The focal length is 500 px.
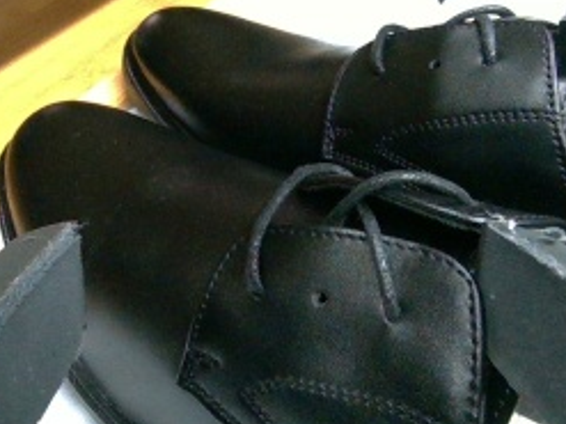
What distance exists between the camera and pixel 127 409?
159mm

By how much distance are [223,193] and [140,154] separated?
39 millimetres

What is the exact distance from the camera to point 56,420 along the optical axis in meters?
0.17

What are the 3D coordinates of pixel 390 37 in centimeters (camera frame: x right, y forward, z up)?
(3.8, 18.1, 6.2)

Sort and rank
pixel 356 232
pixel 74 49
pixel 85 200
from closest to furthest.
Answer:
1. pixel 356 232
2. pixel 85 200
3. pixel 74 49

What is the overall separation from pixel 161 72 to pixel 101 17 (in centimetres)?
11.8

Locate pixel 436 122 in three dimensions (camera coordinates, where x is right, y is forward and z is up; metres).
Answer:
(0.048, 0.162, 0.028)

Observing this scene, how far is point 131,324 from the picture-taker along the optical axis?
0.475 ft

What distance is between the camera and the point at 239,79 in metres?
0.21

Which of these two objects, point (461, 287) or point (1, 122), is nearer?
point (461, 287)

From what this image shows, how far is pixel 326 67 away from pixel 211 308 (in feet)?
0.35

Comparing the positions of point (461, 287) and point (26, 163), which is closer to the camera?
point (461, 287)

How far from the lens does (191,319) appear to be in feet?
0.45

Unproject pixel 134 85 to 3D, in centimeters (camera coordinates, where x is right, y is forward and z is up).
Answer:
(-7.3, 23.6, 6.1)

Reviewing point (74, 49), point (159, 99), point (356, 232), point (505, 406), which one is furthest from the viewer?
point (74, 49)

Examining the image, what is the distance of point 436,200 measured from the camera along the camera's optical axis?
0.13m

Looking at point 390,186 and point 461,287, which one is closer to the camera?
point 461,287

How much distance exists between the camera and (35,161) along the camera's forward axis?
0.581ft

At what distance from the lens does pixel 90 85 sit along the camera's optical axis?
0.877ft

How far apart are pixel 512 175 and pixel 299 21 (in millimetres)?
219

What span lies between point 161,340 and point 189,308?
0.043 ft

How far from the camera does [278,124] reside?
0.19 meters

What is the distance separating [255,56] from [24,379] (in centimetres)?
17.1
